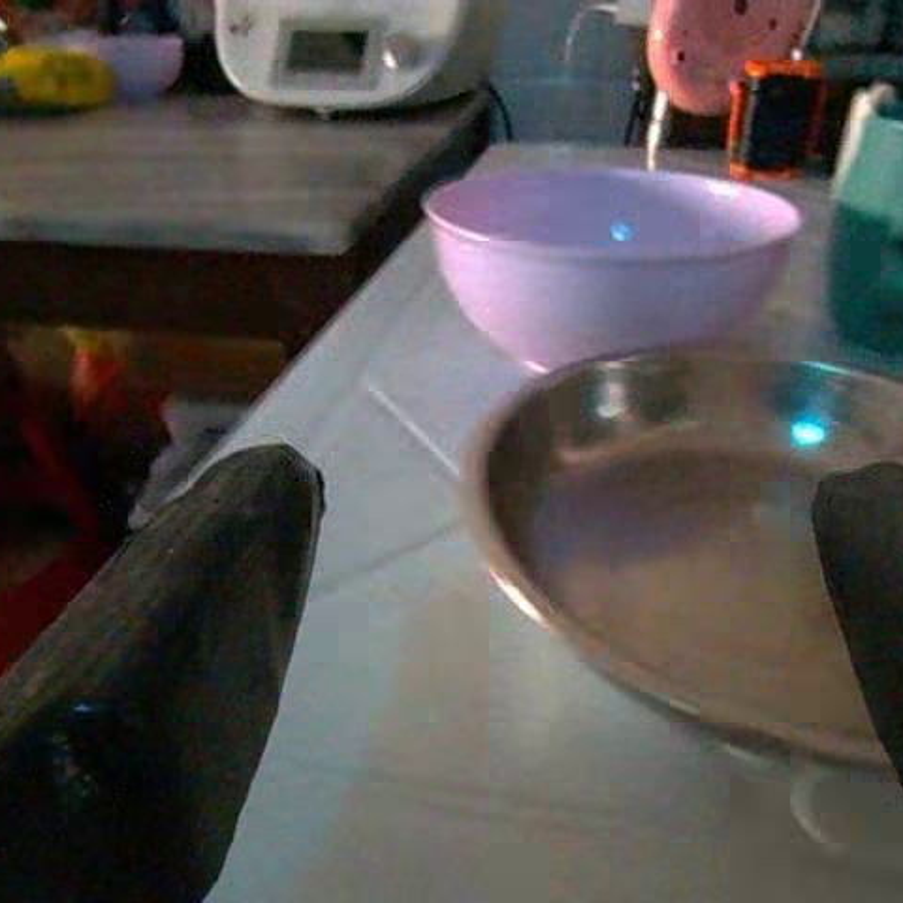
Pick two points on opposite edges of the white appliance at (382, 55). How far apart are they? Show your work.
Real span ≈ 30.5 cm
Endpoints: (219, 55), (491, 55)
Span in the image = 491 - 219 = 272 px
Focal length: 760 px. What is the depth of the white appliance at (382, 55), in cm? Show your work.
Distance from the camera = focal length × real span / span in the image = 760 × 30.5 / 272 = 85.2 cm
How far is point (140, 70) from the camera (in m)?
0.941
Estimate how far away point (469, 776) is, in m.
0.160
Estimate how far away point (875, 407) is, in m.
0.236
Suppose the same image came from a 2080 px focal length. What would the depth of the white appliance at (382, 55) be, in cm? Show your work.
Distance from the camera = focal length × real span / span in the image = 2080 × 30.5 / 272 = 233.2 cm
